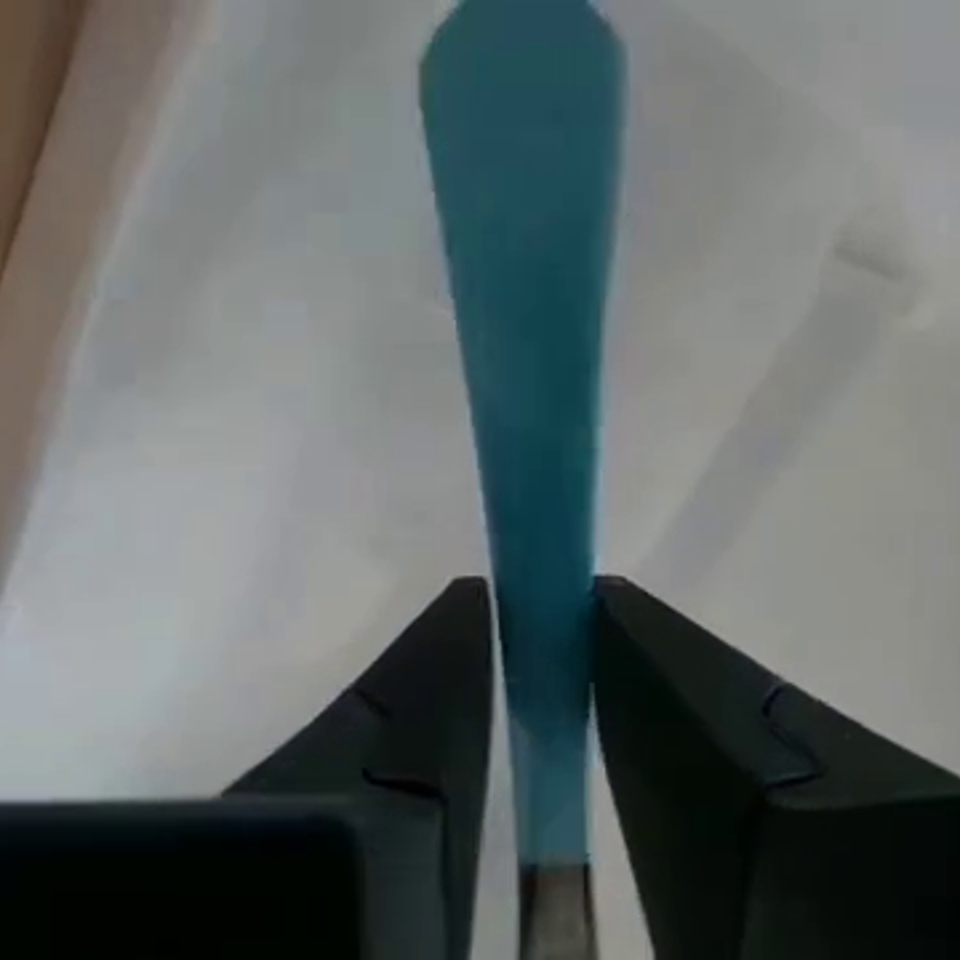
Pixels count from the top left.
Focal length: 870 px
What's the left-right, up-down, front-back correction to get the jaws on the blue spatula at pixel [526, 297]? 0.01 metres to the left, 0.04 metres up, 0.02 metres back.
